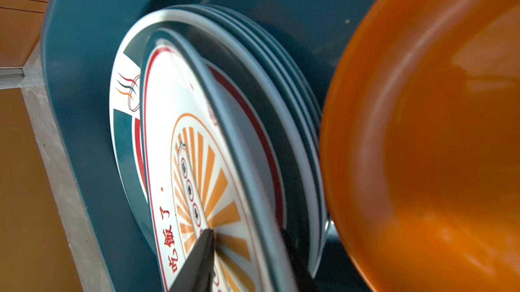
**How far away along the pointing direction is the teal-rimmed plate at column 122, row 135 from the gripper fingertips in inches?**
3.8 in

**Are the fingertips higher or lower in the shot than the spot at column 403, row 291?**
higher

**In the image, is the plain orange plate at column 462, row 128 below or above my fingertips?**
above

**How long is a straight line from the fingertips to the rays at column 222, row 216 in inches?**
0.8 in

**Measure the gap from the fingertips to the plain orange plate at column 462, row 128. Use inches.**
3.6 in

